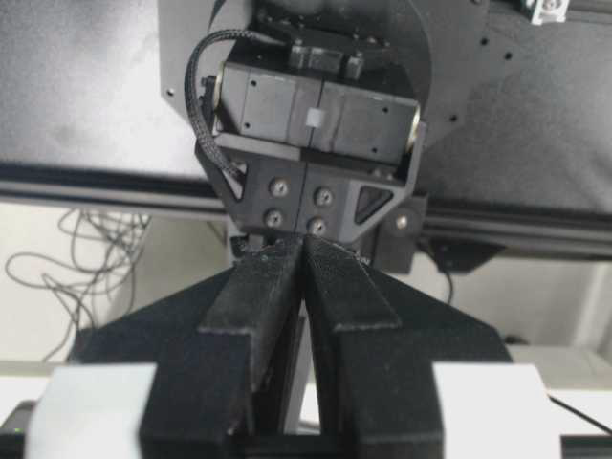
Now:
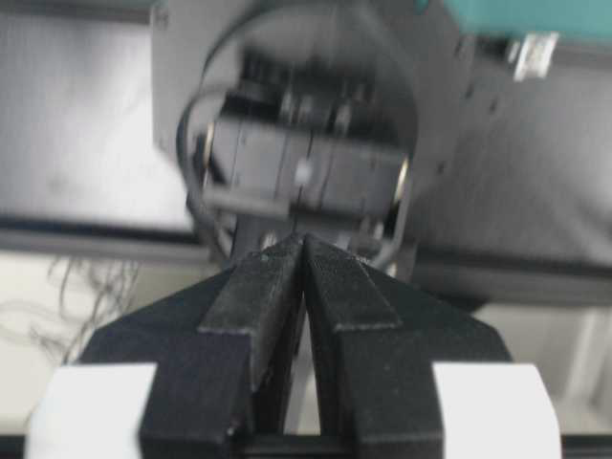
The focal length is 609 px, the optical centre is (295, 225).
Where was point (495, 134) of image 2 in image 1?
[510, 82]
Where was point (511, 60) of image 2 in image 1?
[529, 5]
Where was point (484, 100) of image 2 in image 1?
[499, 47]
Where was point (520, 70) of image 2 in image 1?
[538, 14]
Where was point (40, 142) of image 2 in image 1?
[47, 91]
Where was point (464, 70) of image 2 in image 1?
[479, 15]
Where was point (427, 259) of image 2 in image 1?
[438, 211]
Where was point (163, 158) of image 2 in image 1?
[171, 108]
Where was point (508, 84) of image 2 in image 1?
[524, 31]
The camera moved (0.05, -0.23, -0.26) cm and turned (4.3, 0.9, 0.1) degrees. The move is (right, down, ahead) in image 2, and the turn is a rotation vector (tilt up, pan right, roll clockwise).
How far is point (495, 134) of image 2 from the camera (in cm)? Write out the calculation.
Match in image 1: (510, 82)
Lens distortion: small
With the camera's turn undone = (510, 82) rotated by (-4.3, -0.9, -0.1) degrees = (496, 130)
Parallax in y = 130 − 134 = -4 px, too small to triangulate
Depth by eye ≈ 42.9 cm
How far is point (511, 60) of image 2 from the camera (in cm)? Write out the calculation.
Match in image 1: (529, 5)
Lens distortion: small
With the camera's turn undone = (529, 5) rotated by (-4.3, -0.9, -0.1) degrees = (512, 56)
Parallax in y = 56 − 60 = -4 px, too small to triangulate
Depth by eye ≈ 38.7 cm
